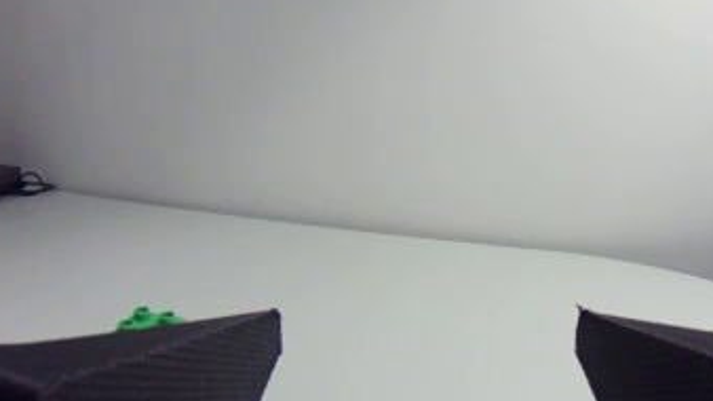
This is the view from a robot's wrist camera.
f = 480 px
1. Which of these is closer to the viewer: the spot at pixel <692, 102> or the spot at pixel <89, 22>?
spot at pixel <692, 102>
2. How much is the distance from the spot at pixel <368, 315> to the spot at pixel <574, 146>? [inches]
17.4
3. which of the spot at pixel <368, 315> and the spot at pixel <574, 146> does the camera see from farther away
spot at pixel <574, 146>
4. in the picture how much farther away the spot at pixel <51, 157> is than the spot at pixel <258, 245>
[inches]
11.1
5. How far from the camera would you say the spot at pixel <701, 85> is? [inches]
24.6
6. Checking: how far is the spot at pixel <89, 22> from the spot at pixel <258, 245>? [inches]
25.9
